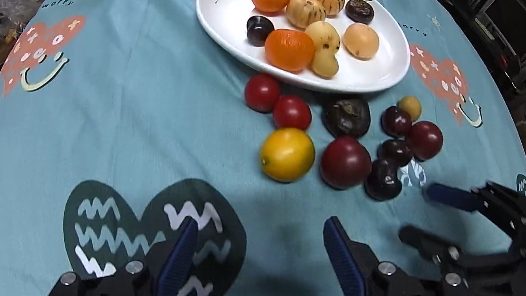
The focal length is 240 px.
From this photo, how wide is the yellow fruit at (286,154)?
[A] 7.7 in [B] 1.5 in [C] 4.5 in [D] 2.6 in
B
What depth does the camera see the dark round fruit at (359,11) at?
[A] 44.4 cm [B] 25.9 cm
B
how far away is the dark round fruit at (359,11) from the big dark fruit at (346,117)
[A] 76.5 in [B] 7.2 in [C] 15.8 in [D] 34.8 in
B
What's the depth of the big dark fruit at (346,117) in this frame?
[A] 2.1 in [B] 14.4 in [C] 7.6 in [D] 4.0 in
C
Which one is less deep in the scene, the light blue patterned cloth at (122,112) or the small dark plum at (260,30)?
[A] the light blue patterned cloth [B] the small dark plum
A
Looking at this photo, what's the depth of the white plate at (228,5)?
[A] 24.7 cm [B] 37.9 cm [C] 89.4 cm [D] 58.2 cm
A
